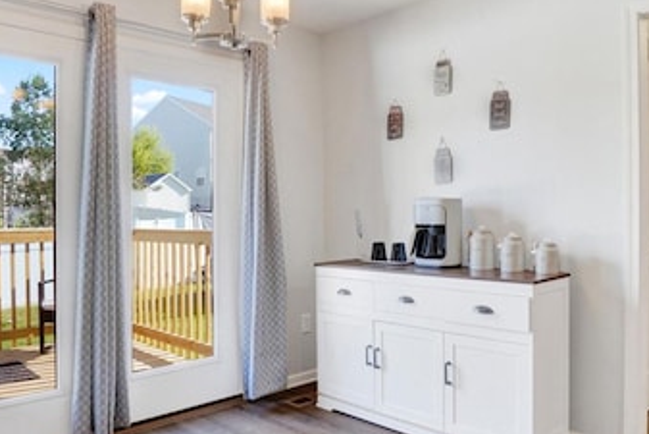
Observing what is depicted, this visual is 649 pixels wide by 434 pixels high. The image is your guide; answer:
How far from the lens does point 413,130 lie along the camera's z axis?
3.64m

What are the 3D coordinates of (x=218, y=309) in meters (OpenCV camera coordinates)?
(-0.66, 0.57, 3.57)

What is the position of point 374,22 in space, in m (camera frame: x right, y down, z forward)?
(0.33, -1.30, 3.84)

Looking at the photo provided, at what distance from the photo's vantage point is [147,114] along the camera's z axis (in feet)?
10.6

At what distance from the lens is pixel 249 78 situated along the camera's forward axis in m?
3.61

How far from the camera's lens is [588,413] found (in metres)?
2.89

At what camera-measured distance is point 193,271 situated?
349 centimetres

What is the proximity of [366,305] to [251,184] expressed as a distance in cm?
105

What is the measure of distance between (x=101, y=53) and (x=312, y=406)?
7.67 feet

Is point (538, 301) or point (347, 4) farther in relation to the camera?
point (347, 4)

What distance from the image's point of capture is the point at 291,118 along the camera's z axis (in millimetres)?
3980

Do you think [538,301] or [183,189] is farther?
[183,189]

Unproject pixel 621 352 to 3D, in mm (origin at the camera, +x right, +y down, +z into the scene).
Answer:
(1404, 639, 2791)

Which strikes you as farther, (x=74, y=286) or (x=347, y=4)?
(x=347, y=4)

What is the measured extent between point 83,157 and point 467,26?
2237mm

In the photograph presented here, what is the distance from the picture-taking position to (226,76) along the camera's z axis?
3.58m

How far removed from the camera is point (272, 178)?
12.0ft

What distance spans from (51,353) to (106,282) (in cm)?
45

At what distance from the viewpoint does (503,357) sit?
2.67 meters

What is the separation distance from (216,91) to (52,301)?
1545 millimetres

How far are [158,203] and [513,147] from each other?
2006 millimetres
